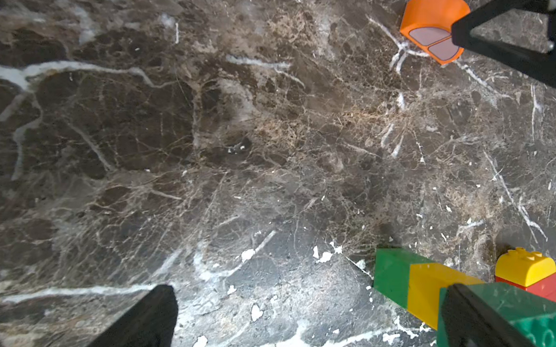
**Question:** i need the depth for the orange dome at column 432, row 11
Tell me briefly.
**Answer:** The orange dome at column 432, row 11 has a depth from the camera of 21.1 cm.

**Question:** i need the depth for point column 152, row 45
Tell me briefly.
**Answer:** Point column 152, row 45 has a depth from the camera of 17.0 cm.

**Question:** i need the depth for point column 179, row 202
Tell me briefly.
**Answer:** Point column 179, row 202 has a depth from the camera of 18.0 cm.

**Question:** i need the depth for point column 95, row 41
Tell me briefly.
**Answer:** Point column 95, row 41 has a depth from the camera of 16.1 cm.

**Question:** i need the depth for point column 325, row 45
Tell me briefly.
**Answer:** Point column 325, row 45 has a depth from the camera of 20.8 cm.

**Question:** i need the depth for point column 198, row 325
Tell me briefly.
**Answer:** Point column 198, row 325 has a depth from the camera of 18.9 cm.

